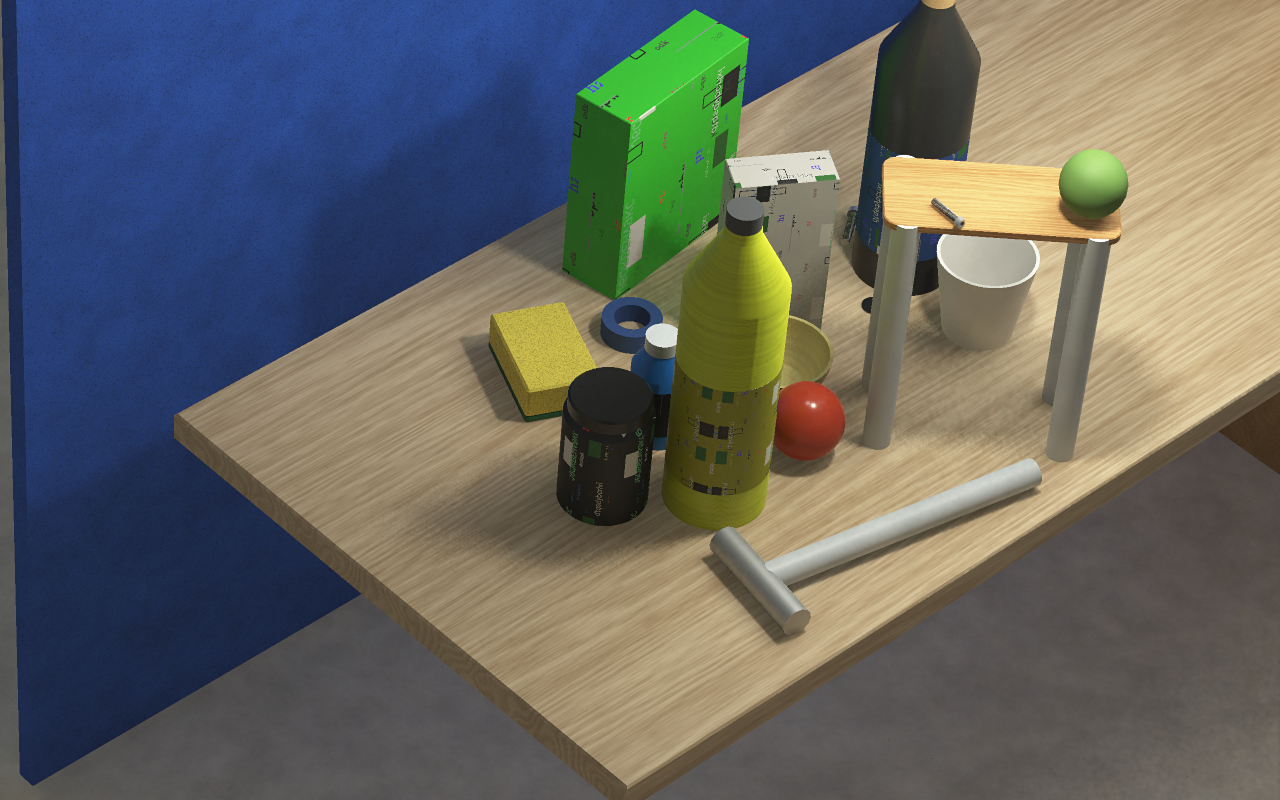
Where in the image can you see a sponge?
(538, 357)

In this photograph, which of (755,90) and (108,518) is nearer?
(108,518)

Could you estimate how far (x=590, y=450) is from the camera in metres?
3.890

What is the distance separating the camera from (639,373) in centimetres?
397.9

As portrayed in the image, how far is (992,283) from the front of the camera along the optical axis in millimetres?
4178

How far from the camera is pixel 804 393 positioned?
399.2 cm

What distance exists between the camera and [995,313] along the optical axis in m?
4.111

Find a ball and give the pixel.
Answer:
[1093,184]

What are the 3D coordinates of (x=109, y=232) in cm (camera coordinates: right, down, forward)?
(-46.1, -14.5, 414.4)

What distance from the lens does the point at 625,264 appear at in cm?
414.5

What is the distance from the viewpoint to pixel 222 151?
4195 millimetres

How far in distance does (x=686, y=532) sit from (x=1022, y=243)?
1.398ft

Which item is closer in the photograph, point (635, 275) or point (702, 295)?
point (702, 295)

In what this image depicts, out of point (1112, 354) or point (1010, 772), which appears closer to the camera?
point (1112, 354)

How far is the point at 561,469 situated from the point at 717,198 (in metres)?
0.399

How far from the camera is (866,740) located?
182.65 inches

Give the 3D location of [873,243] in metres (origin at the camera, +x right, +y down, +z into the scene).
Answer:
(0.204, -0.137, 4.171)

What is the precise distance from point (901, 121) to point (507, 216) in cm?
60.6

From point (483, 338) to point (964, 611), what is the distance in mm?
853
